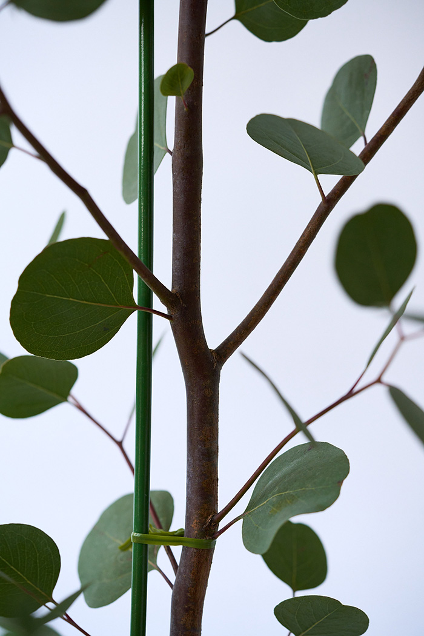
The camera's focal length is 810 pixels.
If I drew a straight line from the point at column 119, row 521 to the thin twig seen at column 131, row 469, how long would it be in centimeters? Round it. Just the number. 7
How far off is the green twist tie seen at column 168, row 539 from whoever took this picture in centimeters? Round it. Just the number. 38
Is the point at column 395, row 230 nearer to the camera than the thin twig seen at column 131, row 469, or the other way round? point at column 395, row 230
Roughly how much farther back than the point at column 192, row 225 is the round green leaf seen at column 133, row 145 in centimeters? Round it. Just the number. 12
So how far away from us is the point at column 119, row 521 in this picture in centimeters? Round it. Just the number. 50
Tell me the distance from the viewpoint to the point at column 188, row 148. Answer in centimeters. Round it. Just the number. 40
How far apart, point to point, are the green twist tie seen at column 168, row 539 and the round green leaf seen at column 133, row 145 in centimeters? Round it. Just the number. 25
